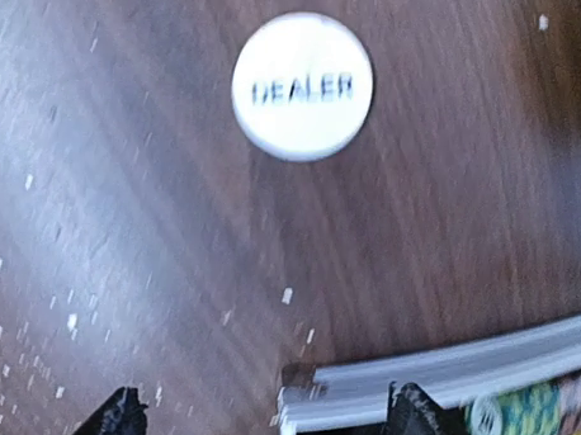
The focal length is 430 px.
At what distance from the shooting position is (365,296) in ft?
0.557

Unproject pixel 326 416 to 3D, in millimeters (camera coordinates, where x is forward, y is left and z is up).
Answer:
(148, -14, -74)

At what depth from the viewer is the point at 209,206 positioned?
152mm

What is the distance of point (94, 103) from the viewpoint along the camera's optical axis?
13.7 centimetres

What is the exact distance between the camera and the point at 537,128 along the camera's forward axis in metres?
0.155

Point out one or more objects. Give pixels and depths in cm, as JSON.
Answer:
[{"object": "DEALER button", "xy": [302, 88], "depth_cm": 14.2}]

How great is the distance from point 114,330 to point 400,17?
0.165m

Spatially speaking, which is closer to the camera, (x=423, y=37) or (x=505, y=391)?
(x=423, y=37)

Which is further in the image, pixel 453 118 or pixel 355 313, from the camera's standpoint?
pixel 355 313

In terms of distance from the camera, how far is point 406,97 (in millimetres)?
147

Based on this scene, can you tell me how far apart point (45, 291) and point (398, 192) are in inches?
5.80

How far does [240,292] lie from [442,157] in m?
0.092

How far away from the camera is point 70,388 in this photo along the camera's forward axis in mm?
173

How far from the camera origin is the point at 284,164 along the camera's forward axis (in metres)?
0.150

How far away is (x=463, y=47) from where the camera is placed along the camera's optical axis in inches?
5.62

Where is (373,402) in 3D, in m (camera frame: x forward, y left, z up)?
(0.152, -0.032, -0.070)

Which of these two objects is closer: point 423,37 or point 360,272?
point 423,37
